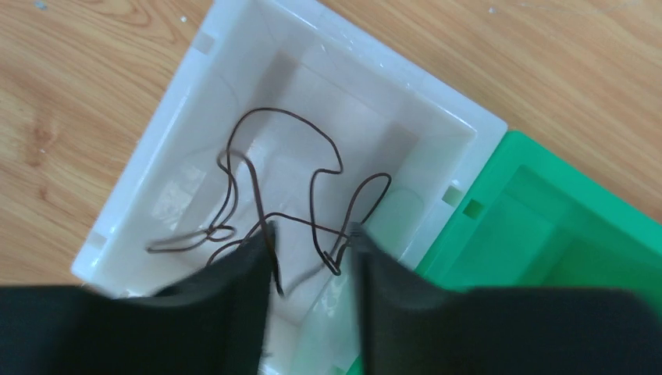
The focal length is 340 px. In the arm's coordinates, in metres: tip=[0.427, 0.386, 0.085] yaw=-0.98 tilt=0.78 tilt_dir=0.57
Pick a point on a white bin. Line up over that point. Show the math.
White bin: pixel (279, 55)
Where the gripper would land: (317, 208)
Gap right in the image ≈ -0.021 m
Gap up in the image ≈ 0.091 m
Image right, in the arm's axes = (cos(yaw), sin(yaw)) = (cos(-0.98), sin(-0.98)) = (0.557, -0.830)
Image up, in the arm's axes = (-sin(yaw), cos(yaw)) = (0.830, 0.557)
Move = gap right × image right + gap up × image up = -0.021 × (0.557, -0.830) + 0.091 × (0.830, 0.557) = (0.064, 0.068) m
Goal = tip + move = (0.427, 0.386) + (0.064, 0.068) = (0.491, 0.454) m
Distance to move = √(0.064² + 0.068²) = 0.093 m
Lined up already (within 0.02 m)? 0.093 ≥ 0.02, so no
